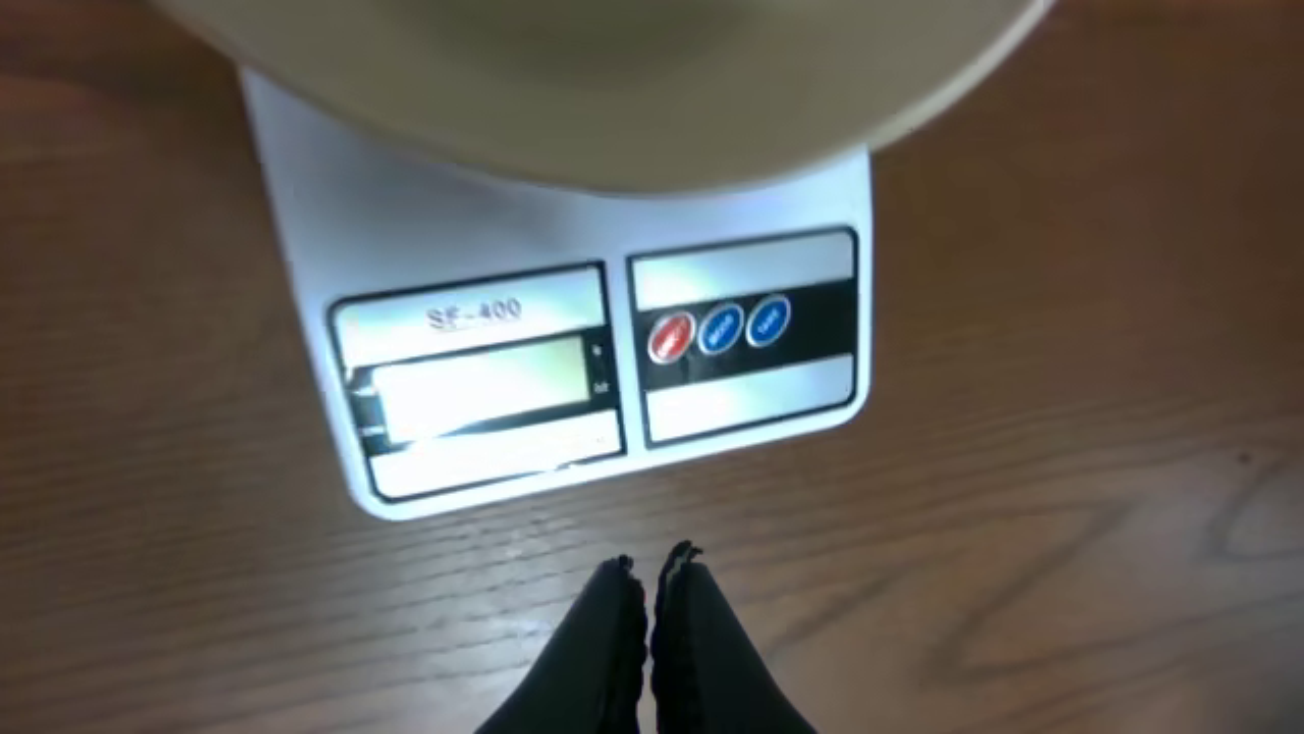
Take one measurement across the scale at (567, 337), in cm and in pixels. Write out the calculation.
True size ~ 15.4 cm
Opposite edges: (294, 295), (871, 295)
Apparent size = 871 - 294 = 577 px
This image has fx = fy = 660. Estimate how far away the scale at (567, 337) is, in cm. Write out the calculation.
Distance = focal length * true size / apparent size = 660 * 15.4 / 577 = 17.6 cm
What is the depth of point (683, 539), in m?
0.214
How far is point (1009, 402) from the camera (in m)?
0.240
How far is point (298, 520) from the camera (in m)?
0.183
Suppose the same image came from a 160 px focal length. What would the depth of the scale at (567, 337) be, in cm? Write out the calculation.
Distance = focal length * true size / apparent size = 160 * 15.4 / 577 = 4.3 cm
